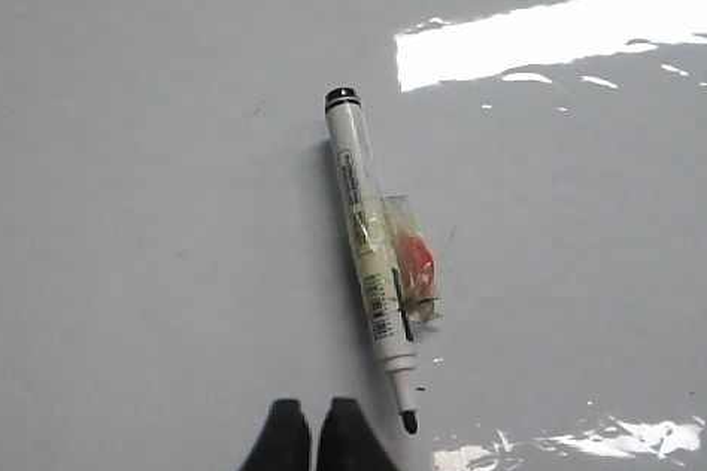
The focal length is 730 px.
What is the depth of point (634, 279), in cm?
28.6
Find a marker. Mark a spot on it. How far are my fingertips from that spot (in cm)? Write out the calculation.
Where the fingertips would meet: pixel (311, 452), depth ≈ 11.6 cm
Marker: pixel (370, 246), depth ≈ 27.3 cm
Ahead = object depth - fingertip depth = 27.3 - 11.6 = 15.7 cm
Right of the fingertips ≈ 2.1 cm
Down from the fingertips ≈ -3.2 cm
Straight-line distance = √(ahead² + right² + down²) = √(15.7² + 2.1² + (-3.2)²) = 16.2 cm
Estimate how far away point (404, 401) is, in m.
0.259
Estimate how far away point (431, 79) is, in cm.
32.0
